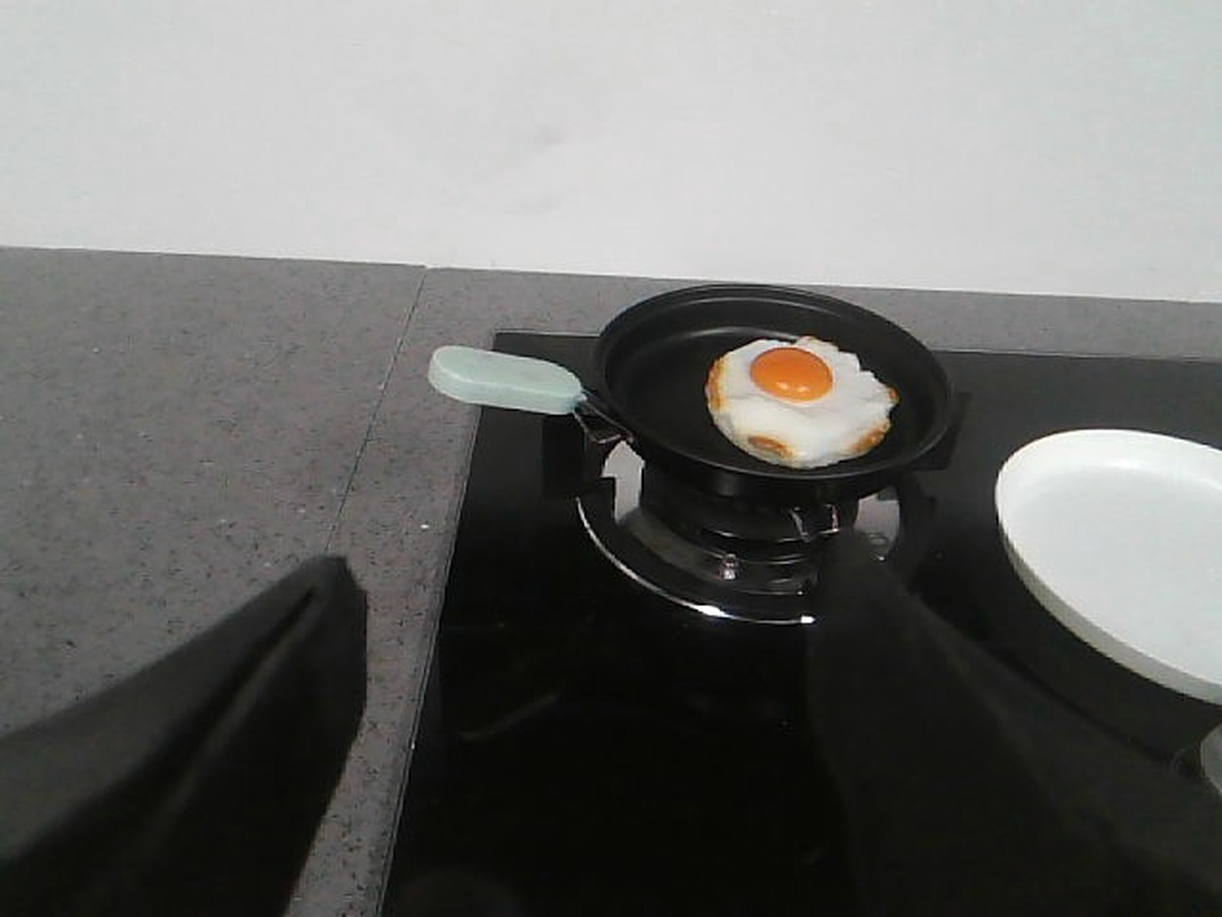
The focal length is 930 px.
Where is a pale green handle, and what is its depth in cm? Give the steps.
Position in the image: (478, 377)
Edges: (430, 368), (581, 394)
Apparent size = √((581 − 430)² + (394 − 368)²) = 153 px
Physical size ≈ 6.3 cm
Depth = focal length × physical size ÷ apparent size = 930 × 6.3 ÷ 153 = 38.3 cm
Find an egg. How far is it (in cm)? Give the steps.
Position in the image: (795, 402)
Edges: (707, 402), (896, 402)
Apparent size = 896 − 707 = 189 px
Physical size ≈ 9.0 cm
Depth = focal length × physical size ÷ apparent size = 930 × 9.0 ÷ 189 = 44.3 cm
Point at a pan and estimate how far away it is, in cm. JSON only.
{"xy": [655, 352], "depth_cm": 48.1}
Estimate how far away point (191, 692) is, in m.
0.08
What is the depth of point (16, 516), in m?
0.46
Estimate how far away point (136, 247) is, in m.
0.70
